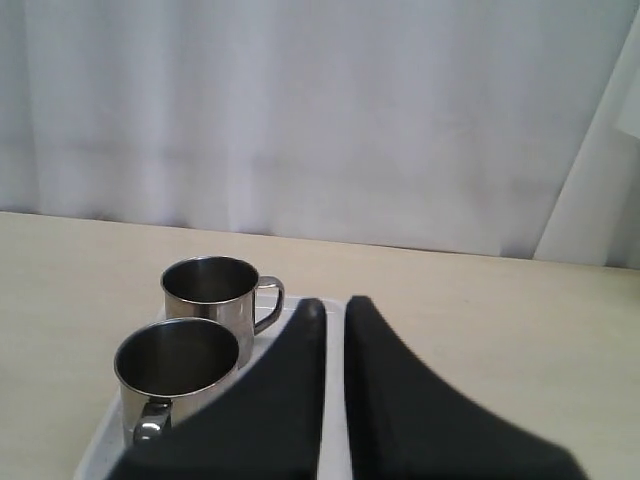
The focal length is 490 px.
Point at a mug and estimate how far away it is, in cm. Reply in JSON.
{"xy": [205, 287], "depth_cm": 48.3}
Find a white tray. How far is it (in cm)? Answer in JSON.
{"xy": [105, 449], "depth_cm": 35.3}
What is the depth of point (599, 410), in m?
0.46
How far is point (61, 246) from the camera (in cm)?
64.7
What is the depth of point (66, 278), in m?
0.57
